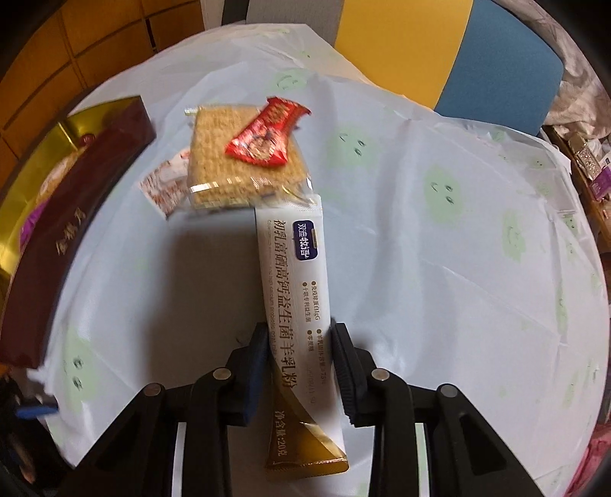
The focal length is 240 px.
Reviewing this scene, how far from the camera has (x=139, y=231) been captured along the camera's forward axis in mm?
137

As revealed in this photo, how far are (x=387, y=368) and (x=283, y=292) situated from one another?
0.074m

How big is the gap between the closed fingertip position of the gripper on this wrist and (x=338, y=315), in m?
0.023

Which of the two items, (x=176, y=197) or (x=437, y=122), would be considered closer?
(x=176, y=197)

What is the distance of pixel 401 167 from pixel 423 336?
0.445 feet

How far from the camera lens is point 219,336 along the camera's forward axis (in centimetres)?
12.0

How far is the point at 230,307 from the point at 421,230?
0.139 meters

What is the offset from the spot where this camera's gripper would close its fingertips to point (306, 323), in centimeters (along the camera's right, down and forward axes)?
(0.2, -0.9, -1.7)

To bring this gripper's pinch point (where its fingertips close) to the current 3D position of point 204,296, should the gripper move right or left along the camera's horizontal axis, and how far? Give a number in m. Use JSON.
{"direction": "left", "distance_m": 0.056}

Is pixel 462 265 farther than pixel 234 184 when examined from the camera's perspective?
Yes

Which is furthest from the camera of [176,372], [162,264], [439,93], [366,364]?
[439,93]

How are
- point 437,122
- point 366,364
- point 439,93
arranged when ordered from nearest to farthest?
point 366,364, point 437,122, point 439,93

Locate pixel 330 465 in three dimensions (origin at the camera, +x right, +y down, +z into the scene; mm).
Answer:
(16, 98, 85)

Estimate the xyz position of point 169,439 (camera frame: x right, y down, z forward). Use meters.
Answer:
(-0.044, 0.058, 0.054)

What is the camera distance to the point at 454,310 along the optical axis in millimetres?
134

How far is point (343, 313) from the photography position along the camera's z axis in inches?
5.09

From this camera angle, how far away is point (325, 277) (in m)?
0.123

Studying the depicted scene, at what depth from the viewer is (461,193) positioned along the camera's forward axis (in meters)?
0.172

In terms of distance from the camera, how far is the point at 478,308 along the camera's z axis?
13.6 centimetres

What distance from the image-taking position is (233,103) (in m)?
0.188

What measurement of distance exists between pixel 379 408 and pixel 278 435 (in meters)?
0.058

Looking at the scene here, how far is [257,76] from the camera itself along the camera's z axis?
0.667 ft

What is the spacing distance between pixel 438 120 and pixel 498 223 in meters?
0.150

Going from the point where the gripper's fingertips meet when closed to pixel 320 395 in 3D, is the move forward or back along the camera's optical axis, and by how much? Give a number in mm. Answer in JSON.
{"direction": "back", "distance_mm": 26}

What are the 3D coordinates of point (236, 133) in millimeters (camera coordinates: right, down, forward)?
(-41, -87, 132)

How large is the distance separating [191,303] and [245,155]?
9.3 cm

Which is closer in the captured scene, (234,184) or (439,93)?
(234,184)
